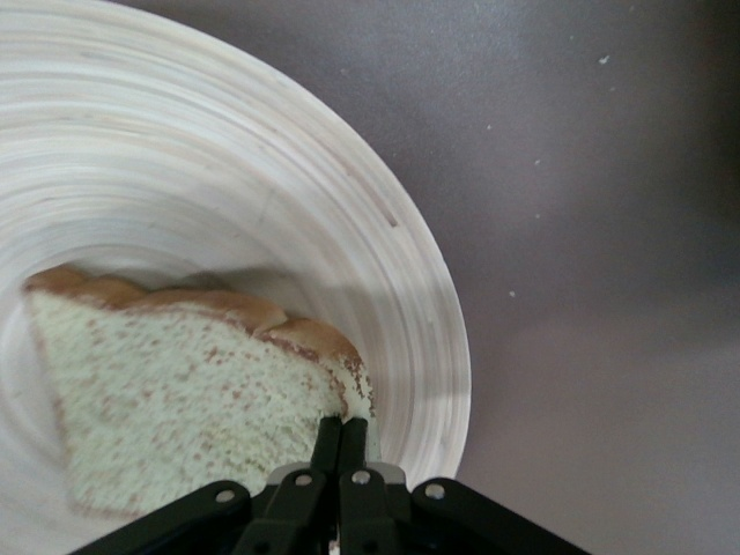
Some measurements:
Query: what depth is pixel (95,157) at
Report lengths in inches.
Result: 6.6
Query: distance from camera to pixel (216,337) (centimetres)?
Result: 16.7
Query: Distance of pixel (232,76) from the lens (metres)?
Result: 0.146
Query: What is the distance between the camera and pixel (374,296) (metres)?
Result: 0.180
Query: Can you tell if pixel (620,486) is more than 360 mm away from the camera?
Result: no
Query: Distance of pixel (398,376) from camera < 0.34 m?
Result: yes
